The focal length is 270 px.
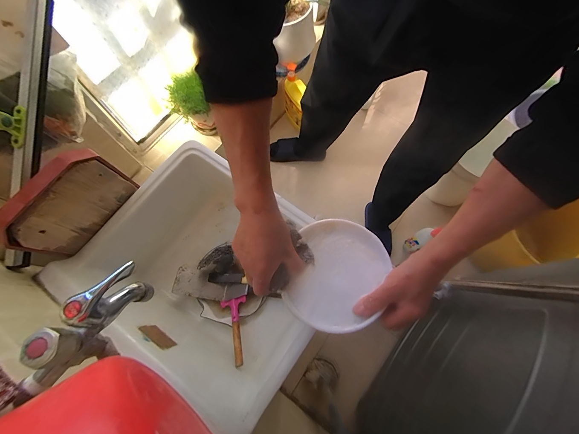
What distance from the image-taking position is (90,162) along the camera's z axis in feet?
1.467

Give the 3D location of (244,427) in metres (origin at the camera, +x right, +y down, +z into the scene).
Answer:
(-0.074, 0.350, 0.442)

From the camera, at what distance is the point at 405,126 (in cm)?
97.7

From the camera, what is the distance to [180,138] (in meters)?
0.970

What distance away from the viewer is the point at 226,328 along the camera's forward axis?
697 mm

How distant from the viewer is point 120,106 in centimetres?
82.7

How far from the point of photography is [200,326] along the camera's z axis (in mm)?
687

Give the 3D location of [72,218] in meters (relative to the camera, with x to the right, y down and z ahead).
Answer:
(-0.396, 0.002, 0.486)

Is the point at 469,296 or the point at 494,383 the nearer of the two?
the point at 494,383

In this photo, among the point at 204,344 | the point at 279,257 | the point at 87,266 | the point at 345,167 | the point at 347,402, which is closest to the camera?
the point at 279,257

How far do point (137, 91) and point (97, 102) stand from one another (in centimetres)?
14.3

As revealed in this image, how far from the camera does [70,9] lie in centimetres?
58.7

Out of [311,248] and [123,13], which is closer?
[311,248]

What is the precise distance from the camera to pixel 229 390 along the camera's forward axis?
605 mm

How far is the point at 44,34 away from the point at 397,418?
1076 millimetres

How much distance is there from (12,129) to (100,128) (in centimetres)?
33.2

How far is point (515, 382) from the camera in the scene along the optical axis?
0.461m

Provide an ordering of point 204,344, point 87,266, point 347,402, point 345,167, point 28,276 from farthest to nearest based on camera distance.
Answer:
point 345,167
point 347,402
point 204,344
point 87,266
point 28,276

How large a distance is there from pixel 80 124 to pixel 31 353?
53.1 centimetres

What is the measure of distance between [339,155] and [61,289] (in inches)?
36.24

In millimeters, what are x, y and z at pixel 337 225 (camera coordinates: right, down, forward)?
(74, 13, 409)

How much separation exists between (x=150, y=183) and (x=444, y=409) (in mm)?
776

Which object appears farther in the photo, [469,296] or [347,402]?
[347,402]
